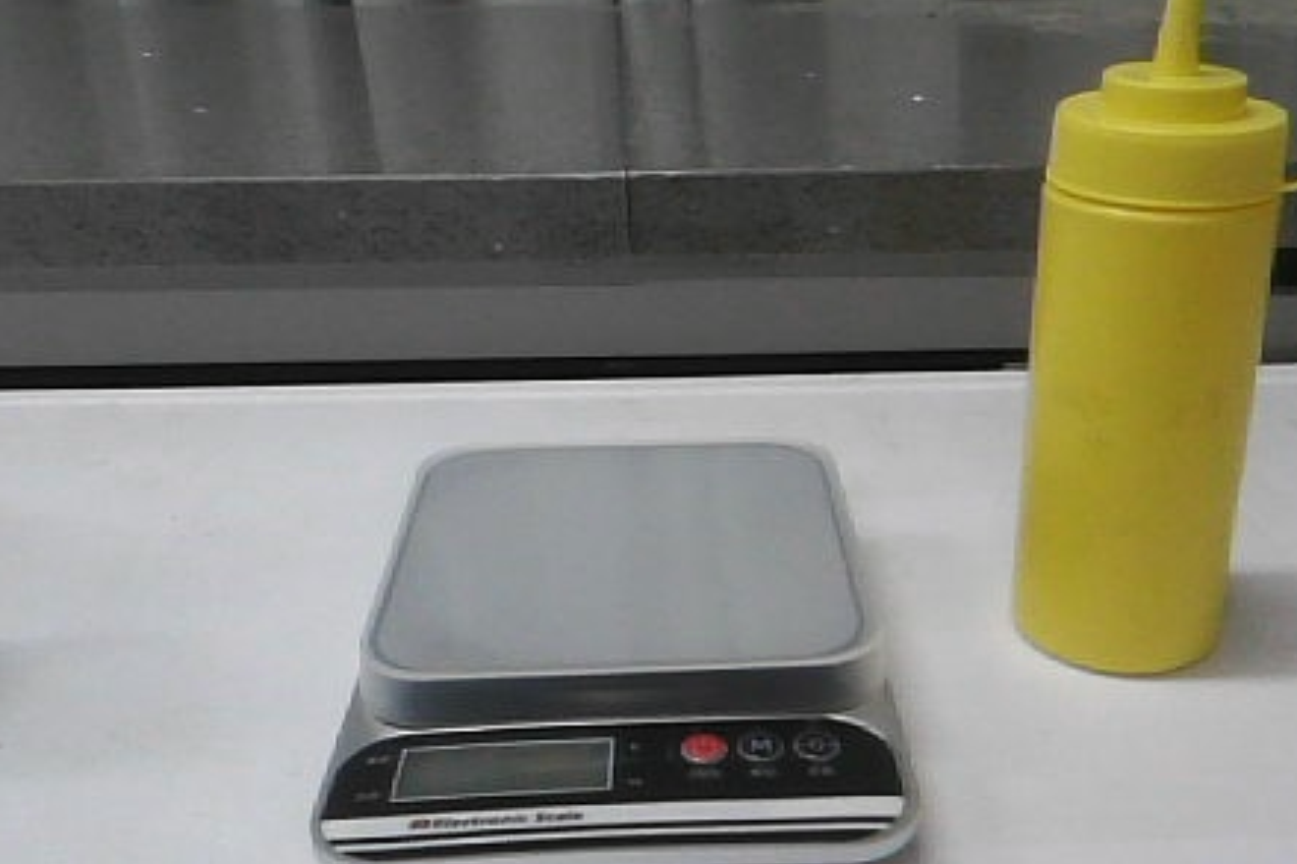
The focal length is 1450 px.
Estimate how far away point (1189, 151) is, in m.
0.374
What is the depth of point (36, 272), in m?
0.655
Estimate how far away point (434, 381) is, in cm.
65.5
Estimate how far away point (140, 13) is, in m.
1.228
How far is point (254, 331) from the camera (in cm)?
66.9
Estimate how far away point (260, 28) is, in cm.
131.0
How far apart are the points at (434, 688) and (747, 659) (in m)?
0.082
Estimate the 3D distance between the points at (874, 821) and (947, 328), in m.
0.372
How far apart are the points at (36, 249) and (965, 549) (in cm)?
42.8
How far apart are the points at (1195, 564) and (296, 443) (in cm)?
36.0
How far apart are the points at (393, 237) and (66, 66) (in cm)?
81.2
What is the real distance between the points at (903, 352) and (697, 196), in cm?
12.2
